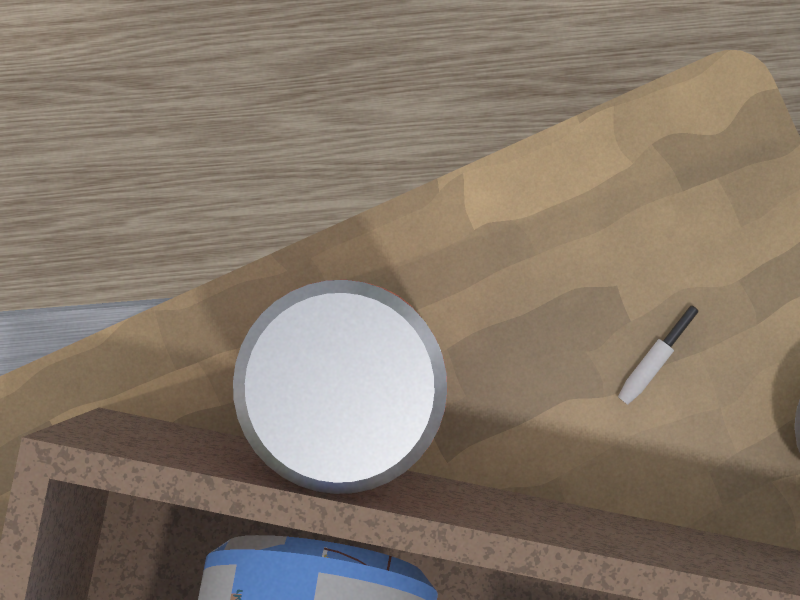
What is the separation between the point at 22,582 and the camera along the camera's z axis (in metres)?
0.468

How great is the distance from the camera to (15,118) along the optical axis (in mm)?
1262

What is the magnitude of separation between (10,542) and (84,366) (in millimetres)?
129

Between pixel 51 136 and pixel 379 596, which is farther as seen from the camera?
pixel 51 136

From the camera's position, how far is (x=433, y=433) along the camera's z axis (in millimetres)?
469

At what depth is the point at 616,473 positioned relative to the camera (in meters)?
0.588

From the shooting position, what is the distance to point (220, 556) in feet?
1.591

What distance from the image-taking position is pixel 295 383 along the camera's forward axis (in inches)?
18.33

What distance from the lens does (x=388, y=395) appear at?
46.6 cm

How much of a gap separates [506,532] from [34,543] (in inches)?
5.73

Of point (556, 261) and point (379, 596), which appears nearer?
point (379, 596)

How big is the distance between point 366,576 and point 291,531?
11.9 cm

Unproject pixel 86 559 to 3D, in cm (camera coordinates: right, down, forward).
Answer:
(-11.6, 9.6, 56.5)

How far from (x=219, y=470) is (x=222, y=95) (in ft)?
2.673

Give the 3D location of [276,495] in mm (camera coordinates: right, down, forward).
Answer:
(-38, 60, 468)

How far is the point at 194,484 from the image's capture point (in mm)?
468
